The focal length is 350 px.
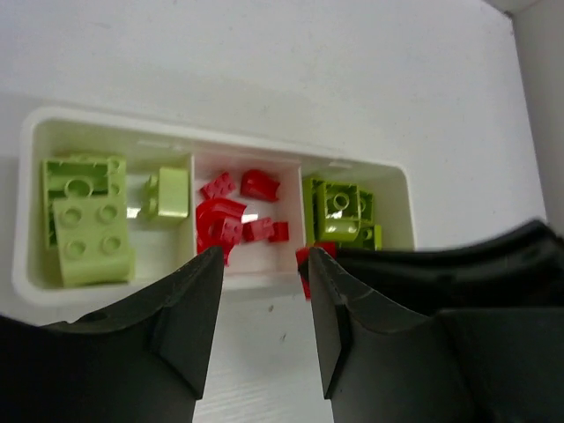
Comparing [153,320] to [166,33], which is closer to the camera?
[153,320]

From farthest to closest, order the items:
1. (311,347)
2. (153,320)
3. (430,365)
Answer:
(311,347) → (153,320) → (430,365)

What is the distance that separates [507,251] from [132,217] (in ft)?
0.74

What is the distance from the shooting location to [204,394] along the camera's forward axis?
24.7 centimetres

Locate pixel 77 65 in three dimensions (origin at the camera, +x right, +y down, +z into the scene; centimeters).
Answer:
(-14.4, -10.5, 23.8)

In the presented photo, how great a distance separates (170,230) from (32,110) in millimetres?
116

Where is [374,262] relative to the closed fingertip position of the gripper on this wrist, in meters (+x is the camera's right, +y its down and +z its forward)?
(0.057, 0.009, 0.044)

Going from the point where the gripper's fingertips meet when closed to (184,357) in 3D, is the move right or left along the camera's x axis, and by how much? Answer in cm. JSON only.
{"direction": "left", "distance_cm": 2.1}

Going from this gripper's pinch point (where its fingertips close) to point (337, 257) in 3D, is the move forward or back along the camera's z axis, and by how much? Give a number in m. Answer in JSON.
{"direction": "forward", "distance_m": 0.055}

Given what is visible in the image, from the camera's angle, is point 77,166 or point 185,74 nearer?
point 77,166

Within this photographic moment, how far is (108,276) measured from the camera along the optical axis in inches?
7.11

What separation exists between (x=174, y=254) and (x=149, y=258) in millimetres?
17

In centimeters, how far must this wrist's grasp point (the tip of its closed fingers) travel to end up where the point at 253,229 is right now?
11.9

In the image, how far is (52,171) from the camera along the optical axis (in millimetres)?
179

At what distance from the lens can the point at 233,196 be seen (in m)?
0.28

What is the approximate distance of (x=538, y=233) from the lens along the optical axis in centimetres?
16.2

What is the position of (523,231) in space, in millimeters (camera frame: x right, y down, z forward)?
(119, 7, 169)

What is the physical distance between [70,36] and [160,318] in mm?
253

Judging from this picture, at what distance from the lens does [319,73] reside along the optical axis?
1.181 feet

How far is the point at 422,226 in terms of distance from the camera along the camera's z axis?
40.9cm

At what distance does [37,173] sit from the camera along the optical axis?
17.1 centimetres

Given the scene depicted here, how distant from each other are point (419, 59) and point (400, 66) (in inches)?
1.95

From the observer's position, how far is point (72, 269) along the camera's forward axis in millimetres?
168

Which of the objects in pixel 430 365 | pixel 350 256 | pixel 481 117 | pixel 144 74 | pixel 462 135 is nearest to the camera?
pixel 430 365

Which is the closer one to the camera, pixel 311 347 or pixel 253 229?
pixel 253 229

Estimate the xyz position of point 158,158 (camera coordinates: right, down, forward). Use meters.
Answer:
(-0.083, -0.039, 0.227)

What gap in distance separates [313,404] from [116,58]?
0.32 metres
